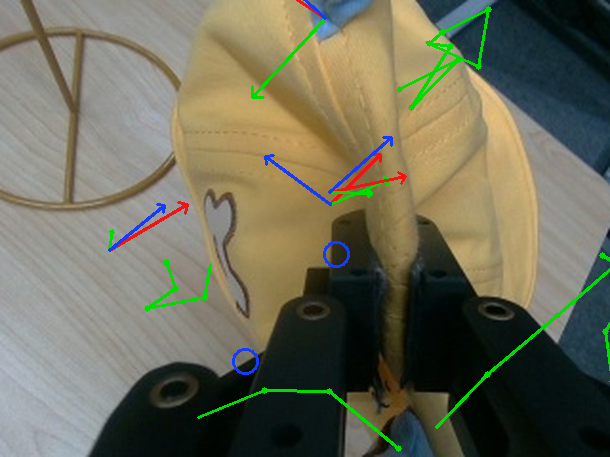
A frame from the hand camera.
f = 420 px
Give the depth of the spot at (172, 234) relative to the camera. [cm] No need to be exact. approx. 30 centimeters
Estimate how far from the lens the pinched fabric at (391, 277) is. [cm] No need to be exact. approx. 9 centimeters
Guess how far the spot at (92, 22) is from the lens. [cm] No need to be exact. approx. 35 centimeters
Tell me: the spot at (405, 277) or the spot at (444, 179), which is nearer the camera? the spot at (405, 277)
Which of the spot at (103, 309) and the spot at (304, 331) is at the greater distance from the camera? the spot at (103, 309)
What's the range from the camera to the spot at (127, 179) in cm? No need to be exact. approx. 31 centimeters
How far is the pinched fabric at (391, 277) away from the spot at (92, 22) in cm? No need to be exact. approx. 37 centimeters
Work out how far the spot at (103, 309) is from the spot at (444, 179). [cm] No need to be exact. approx. 23 centimeters
